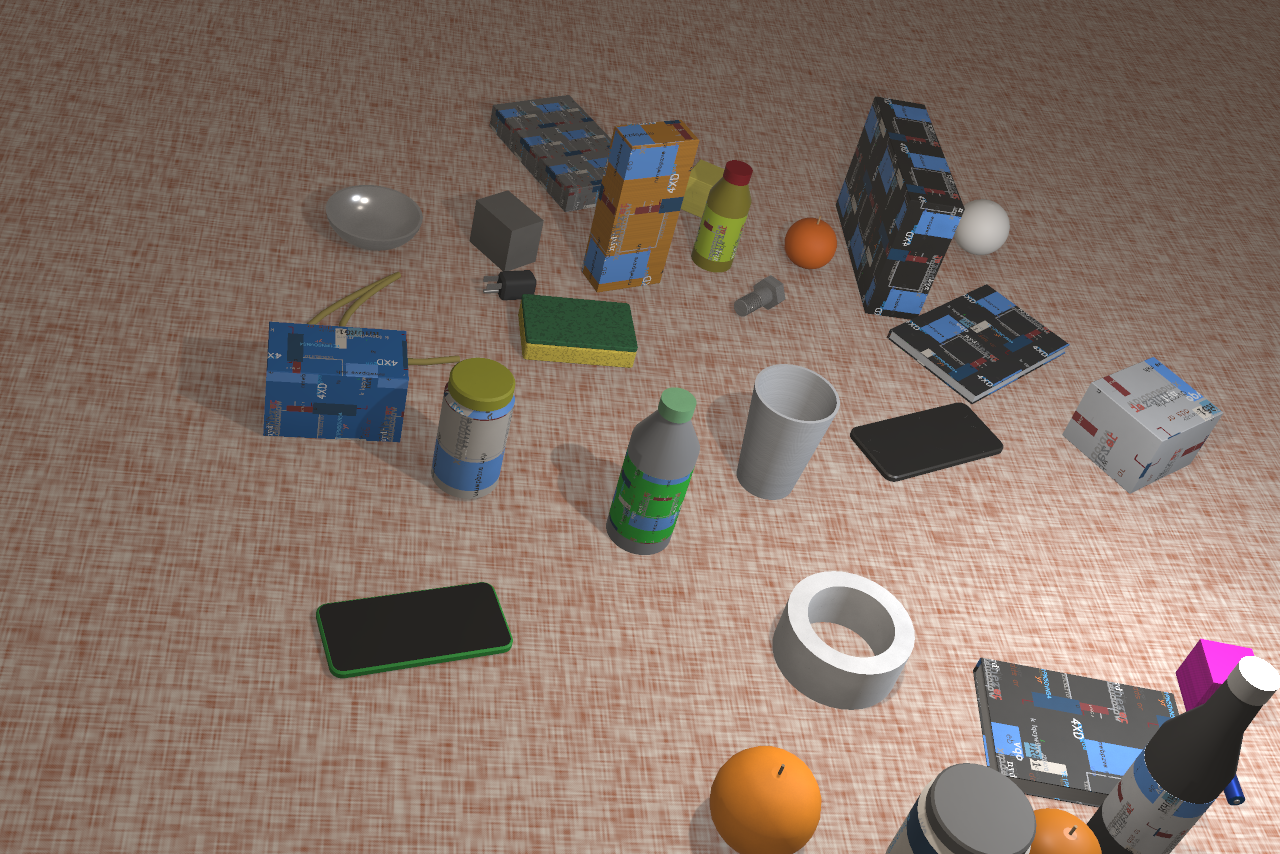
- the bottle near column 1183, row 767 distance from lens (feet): 3
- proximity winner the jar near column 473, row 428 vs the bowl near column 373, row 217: jar
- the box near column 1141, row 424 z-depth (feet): 5
